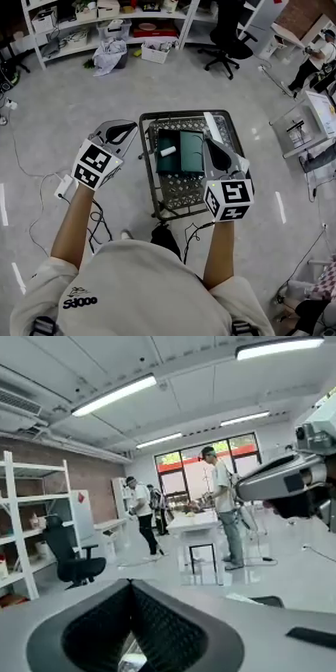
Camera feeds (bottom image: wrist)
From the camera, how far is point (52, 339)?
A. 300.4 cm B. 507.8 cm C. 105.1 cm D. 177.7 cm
C. 105.1 cm
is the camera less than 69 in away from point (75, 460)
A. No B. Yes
A. No
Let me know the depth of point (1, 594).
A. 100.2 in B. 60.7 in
B. 60.7 in
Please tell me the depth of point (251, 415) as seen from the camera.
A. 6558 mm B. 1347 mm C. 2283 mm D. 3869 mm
D. 3869 mm
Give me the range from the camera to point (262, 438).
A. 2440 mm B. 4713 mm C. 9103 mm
B. 4713 mm
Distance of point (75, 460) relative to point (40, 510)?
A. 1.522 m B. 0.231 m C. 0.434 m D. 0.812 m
A. 1.522 m
